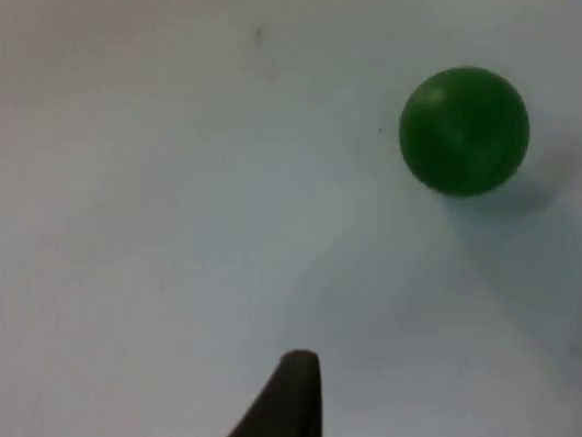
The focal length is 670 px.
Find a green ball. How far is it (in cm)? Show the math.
Pixel: (464, 122)
Edges: (400, 131), (528, 131)
Size in the image = 528 - 400 = 128 px
Actual size: about 4.2 cm
Distance = focal length * actual size / size in the image = 670 * 4.2 / 128 = 22.0 cm
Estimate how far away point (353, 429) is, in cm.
22.5
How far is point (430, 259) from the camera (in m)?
0.24
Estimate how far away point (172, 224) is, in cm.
24.1
